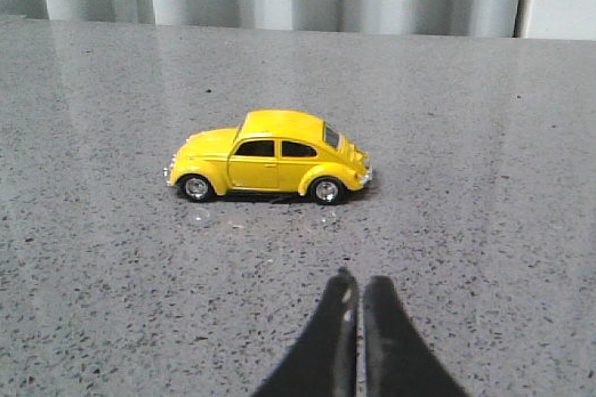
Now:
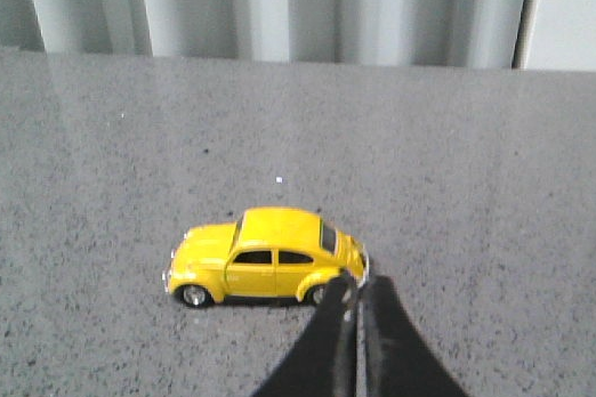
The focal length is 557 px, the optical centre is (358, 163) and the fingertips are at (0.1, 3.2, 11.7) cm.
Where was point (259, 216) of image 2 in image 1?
[262, 114]
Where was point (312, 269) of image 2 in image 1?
[315, 161]
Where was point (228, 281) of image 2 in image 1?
[231, 173]
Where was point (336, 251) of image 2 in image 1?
[339, 148]
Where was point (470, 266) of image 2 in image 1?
[474, 176]
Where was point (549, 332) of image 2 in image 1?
[554, 224]
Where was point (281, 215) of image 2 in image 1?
[284, 114]
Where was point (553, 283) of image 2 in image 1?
[557, 189]
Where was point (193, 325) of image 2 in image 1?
[194, 215]
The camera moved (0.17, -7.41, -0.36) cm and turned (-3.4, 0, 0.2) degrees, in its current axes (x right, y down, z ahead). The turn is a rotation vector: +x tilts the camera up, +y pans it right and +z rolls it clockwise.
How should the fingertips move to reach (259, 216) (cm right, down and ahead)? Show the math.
In image 1: (262, 114)
Lens distortion: small
With the camera's turn undone = (262, 114) rotated by (3.4, 0, -0.2) degrees = (261, 81)
Parallax in y = 81 - 216 = -135 px
Pixels from centre = 81 - 163 = -82 px
Depth = (focal length * move down - pixels from centre * move ahead) / parallax = (557 * (-7.41) - (-82) * (-0.36)) / (-135) = (-4127.37 - 29.52) / (-135) = -4156.89 / (-135) = 30.8 cm
Right of the camera = (x - centre x) * depth / focal length = (259 - 358) * 30.8 / 557 = -5.5 cm
Down from the camera = (y - centre y) * depth / focal length = (216 - 163) * 30.8 / 557 = 2.9 cm
From the fingertips = (right, down, depth) - fingertips = (-5.5, 2.9, 30.8) - (0.1, 3.2, 11.7) = (-5.6, -0.3, 19.1) cm
Would closing now pinch that exact spot? no
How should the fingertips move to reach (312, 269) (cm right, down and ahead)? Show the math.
In image 1: (315, 161)
Lens distortion: small
With the camera's turn undone = (315, 161) rotated by (3.4, 0, -0.2) degrees = (315, 128)
Parallax in y = 128 - 269 = -141 px
Pixels from centre = 128 - 163 = -35 px
Depth = (focal length * move down - pixels from centre * move ahead) / parallax = (557 * (-7.41) - (-35) * (-0.36)) / (-141) = (-4127.37 - 12.6) / (-141) = -4139.97 / (-141) = 29.4 cm
Right of the camera = (x - centre x) * depth / focal length = (312 - 358) * 29.4 / 557 = -2.4 cm
Down from the camera = (y - centre y) * depth / focal length = (269 - 163) * 29.4 / 557 = 5.6 cm
From the fingertips = (right, down, depth) - fingertips = (-2.4, 5.6, 29.4) - (0.1, 3.2, 11.7) = (-2.5, 2.4, 17.7) cm
Would closing now pinch that exact spot? no
